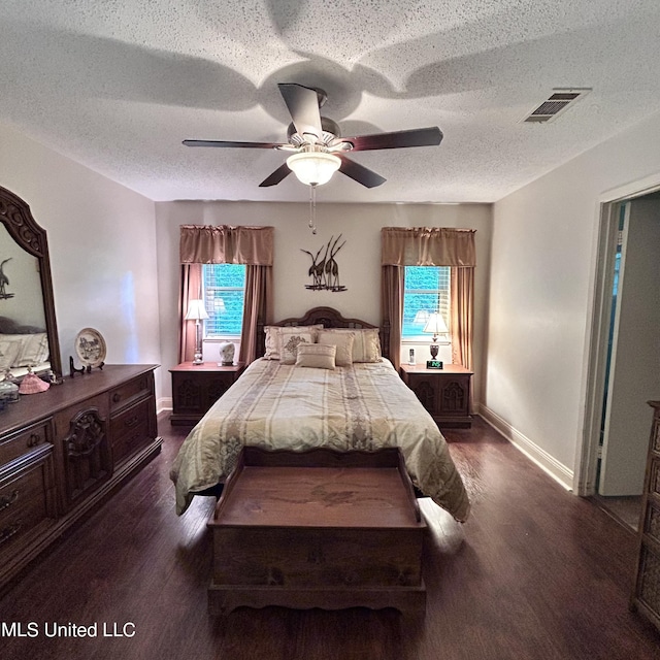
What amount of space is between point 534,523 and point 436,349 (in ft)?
7.07

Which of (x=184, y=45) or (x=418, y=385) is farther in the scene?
(x=418, y=385)

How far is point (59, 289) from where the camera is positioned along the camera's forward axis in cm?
289

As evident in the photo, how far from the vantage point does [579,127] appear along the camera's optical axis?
2.34 metres

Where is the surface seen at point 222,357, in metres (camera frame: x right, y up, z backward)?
(-1.29, -0.33, -4.29)

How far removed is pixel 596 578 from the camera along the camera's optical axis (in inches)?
76.2

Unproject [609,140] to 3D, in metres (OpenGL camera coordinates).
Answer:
(1.94, 1.31, -2.48)

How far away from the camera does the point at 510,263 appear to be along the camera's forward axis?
153 inches

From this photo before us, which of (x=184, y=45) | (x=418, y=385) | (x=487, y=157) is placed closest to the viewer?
(x=184, y=45)

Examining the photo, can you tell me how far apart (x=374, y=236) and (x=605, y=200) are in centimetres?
239

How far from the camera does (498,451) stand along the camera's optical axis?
3.54 meters

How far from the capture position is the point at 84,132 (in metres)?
2.48

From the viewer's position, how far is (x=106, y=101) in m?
2.06

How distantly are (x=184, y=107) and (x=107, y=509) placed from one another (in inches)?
107

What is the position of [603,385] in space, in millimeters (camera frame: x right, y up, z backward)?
(2043, -412, -2670)

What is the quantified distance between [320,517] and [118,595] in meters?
1.13

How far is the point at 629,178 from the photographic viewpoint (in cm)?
233

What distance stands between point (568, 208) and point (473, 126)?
1.22m

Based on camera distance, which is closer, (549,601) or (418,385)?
(549,601)

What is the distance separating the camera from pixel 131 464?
2924 millimetres

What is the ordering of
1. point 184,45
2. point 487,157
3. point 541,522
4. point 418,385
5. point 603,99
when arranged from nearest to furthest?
point 184,45 < point 603,99 < point 541,522 < point 487,157 < point 418,385

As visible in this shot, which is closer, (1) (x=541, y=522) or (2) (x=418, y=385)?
(1) (x=541, y=522)

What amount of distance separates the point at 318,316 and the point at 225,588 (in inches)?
122
